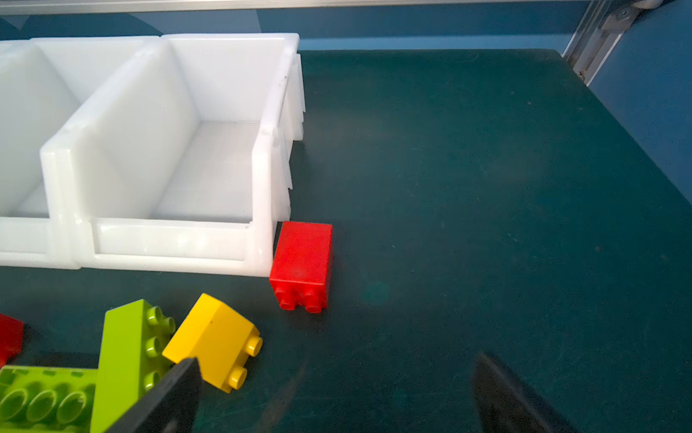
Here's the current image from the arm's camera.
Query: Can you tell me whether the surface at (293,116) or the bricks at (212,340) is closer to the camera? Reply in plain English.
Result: Depth-wise, of the surface at (293,116) and the bricks at (212,340), the nearer is the bricks at (212,340).
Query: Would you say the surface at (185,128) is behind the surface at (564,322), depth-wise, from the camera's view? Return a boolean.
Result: true
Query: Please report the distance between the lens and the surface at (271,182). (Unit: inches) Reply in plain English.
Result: The camera sees the surface at (271,182) at a depth of 6.5 inches.
